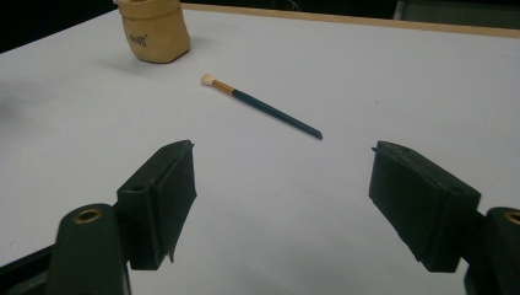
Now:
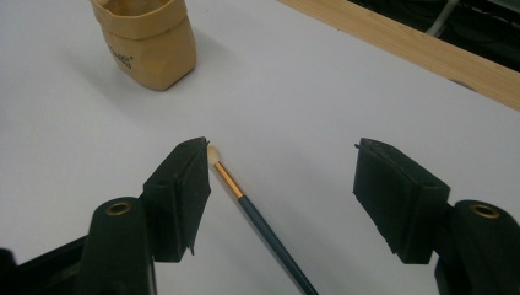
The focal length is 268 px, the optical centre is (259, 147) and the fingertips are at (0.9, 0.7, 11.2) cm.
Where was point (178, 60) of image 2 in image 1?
[178, 38]
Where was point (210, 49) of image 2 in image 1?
[200, 41]
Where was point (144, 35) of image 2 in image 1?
[154, 14]
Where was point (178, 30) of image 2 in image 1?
[176, 14]
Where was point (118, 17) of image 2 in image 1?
[137, 2]
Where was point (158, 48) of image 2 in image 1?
[164, 26]
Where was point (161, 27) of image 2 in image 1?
[166, 9]
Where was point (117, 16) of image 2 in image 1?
[136, 1]
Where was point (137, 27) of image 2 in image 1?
[150, 8]
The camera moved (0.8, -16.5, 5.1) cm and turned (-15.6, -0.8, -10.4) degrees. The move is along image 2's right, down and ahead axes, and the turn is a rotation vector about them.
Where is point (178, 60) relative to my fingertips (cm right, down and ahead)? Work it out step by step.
Match in image 1: (178, 38)
Lens distortion: small
With the camera's turn undone = (178, 38) rotated by (15.6, 0.8, 10.4) degrees = (200, -75)
Shift in y = -75 - 60 = -135 px
Pixels from centre = -75 - 147 = -222 px
Depth = (focal length × move down - pixels from centre × move ahead) / shift = (268 × (-16.5) - (-222) × 5.1) / (-135) = (-4422 - (-1132.2)) / (-135) = -3289.8 / (-135) = 24.4 cm
Right of the camera = (x - centre x) × depth / focal length = (178 - 259) × 24.4 / 268 = -7.4 cm
Down from the camera = (y - centre y) × depth / focal length = (60 - 147) × 24.4 / 268 = -7.9 cm
From the fingertips = (right, down, depth) - fingertips = (-7.4, -7.9, 24.4) - (0.9, 0.7, 11.2) = (-8.3, -8.6, 13.2) cm
Between the fingers? no
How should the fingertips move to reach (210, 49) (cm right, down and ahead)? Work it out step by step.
Match in image 1: (200, 41)
Lens distortion: small
With the camera's turn undone = (200, 41) rotated by (15.6, 0.8, 10.4) degrees = (225, -66)
Shift in y = -66 - 49 = -115 px
Pixels from centre = -66 - 147 = -213 px
Depth = (focal length × move down - pixels from centre × move ahead) / shift = (268 × (-16.5) - (-213) × 5.1) / (-115) = (-4422 - (-1086.3)) / (-115) = -3335.7 / (-115) = 29.0 cm
Right of the camera = (x - centre x) × depth / focal length = (210 - 259) × 29.0 / 268 = -5.3 cm
Down from the camera = (y - centre y) × depth / focal length = (49 - 147) × 29.0 / 268 = -10.6 cm
From the fingertips = (right, down, depth) - fingertips = (-5.3, -10.6, 29.0) - (0.9, 0.7, 11.2) = (-6.2, -11.3, 17.8) cm
Between the fingers? no
